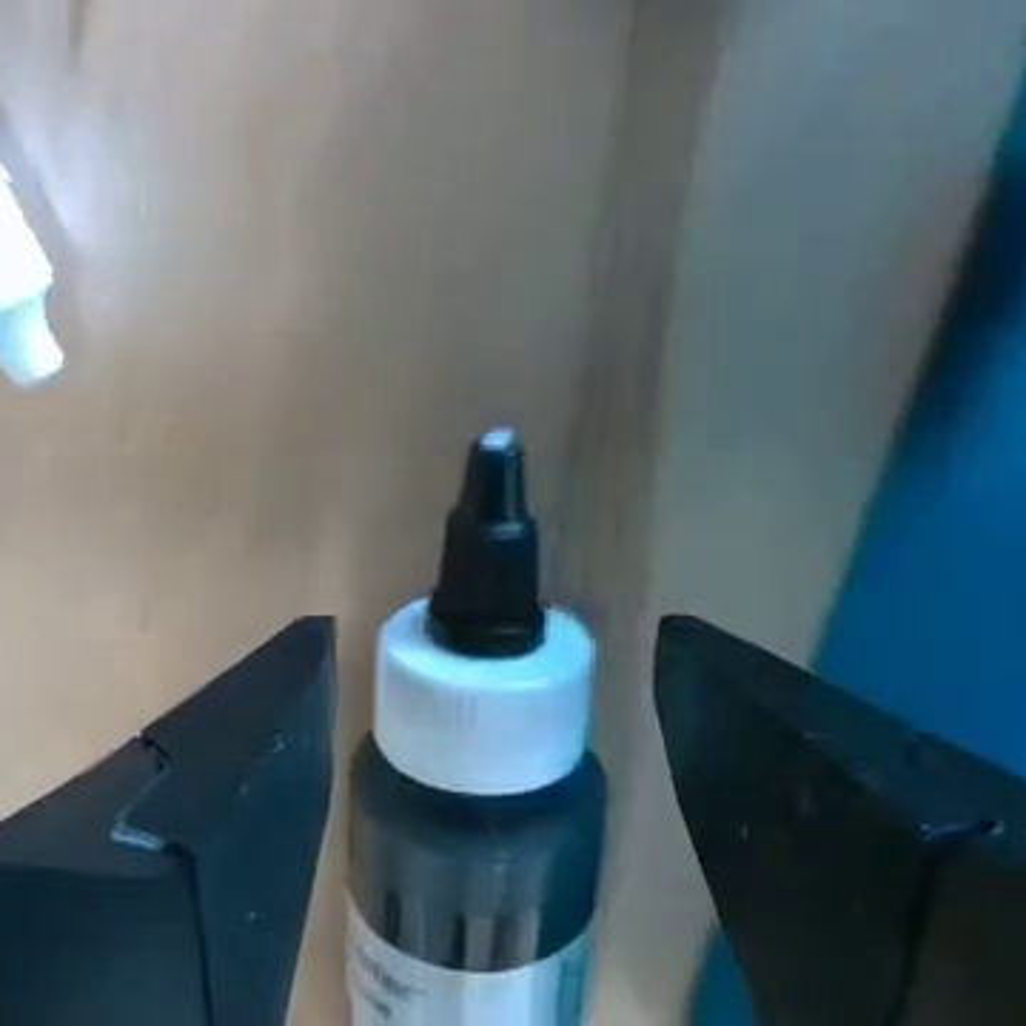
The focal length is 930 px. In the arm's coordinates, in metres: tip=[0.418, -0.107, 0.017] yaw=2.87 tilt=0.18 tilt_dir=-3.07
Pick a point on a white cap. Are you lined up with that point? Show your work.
White cap: at (480, 716)
Where the gripper would land: (523, 668)
Gap right in the image ~ -0.008 m
Gap up in the image ~ 0.002 m
Image right, in the arm's axes = (cos(yaw), sin(yaw)) = (cos(2.87), sin(2.87)) = (-0.963, 0.268)
Image up, in the arm's axes = (-sin(yaw), cos(yaw)) = (-0.268, -0.963)
Move = gap right * image right + gap up * image up = -0.008 * (-0.963, 0.268) + 0.002 * (-0.268, -0.963) = (0.007, -0.004) m
Target = tip + move = (0.418, -0.107) + (0.007, -0.004) = (0.425, -0.111) m
Length of the move = sqrt(0.007**2 + (-0.004)**2) = 0.008 m
Lined up (within 0.02 m)? 0.008 < 0.02, so yes
